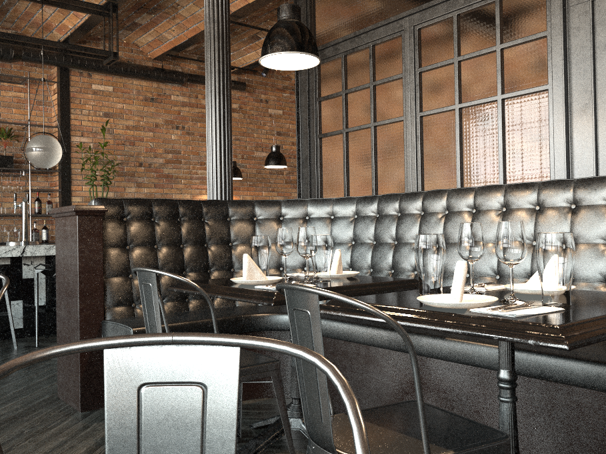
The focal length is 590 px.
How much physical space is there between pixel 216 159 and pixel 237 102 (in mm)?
5036

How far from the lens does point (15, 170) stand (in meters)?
7.37

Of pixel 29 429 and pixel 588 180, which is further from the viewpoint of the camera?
pixel 29 429

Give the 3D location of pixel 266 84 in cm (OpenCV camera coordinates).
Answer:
(-60, -234, 967)

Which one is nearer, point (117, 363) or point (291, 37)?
point (117, 363)

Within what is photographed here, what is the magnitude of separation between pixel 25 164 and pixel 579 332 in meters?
7.82

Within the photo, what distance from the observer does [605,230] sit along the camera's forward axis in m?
2.57

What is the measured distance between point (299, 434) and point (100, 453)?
0.91 m

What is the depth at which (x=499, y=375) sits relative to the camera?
6.11ft

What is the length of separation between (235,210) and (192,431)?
333 centimetres

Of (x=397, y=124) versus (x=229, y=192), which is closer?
(x=397, y=124)

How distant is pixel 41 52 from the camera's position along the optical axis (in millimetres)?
6028

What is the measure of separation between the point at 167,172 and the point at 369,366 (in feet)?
20.4

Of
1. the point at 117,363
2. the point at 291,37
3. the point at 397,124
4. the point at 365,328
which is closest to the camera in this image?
the point at 117,363

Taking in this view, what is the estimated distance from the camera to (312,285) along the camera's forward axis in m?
2.40

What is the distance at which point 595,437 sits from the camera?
2.10 m

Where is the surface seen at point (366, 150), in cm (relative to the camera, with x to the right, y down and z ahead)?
(48, -57, 445)

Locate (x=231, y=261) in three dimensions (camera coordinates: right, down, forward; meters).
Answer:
(-0.47, 0.23, 3.94)

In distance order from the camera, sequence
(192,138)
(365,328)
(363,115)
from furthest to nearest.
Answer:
(192,138)
(363,115)
(365,328)

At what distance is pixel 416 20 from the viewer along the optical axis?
401cm

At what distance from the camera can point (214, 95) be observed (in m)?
4.52

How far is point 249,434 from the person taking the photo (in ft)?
9.44

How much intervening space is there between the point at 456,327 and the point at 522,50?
8.10ft
